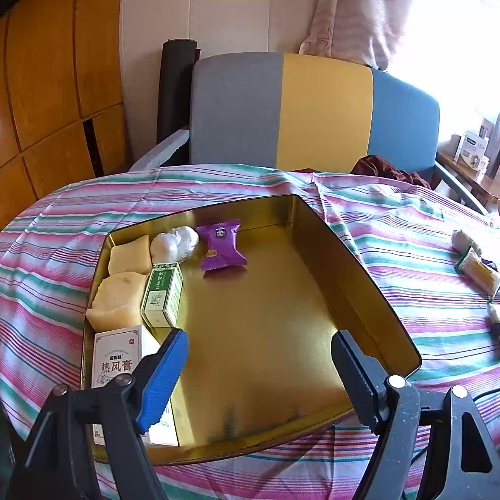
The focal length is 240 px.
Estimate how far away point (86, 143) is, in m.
0.772
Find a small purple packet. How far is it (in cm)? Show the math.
Pixel: (220, 236)
Edge pixels: (216, 223), (224, 267)
Span in pixels = √((224 − 216)² + (267 − 223)²) = 45 px
Actual span ≈ 5.8 cm
Depth = focal length × actual span ÷ span in pixels = 240 × 5.8 ÷ 45 = 30.9 cm
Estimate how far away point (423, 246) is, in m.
0.354
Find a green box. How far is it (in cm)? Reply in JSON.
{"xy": [162, 292], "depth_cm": 22.8}
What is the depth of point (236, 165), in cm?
48.4
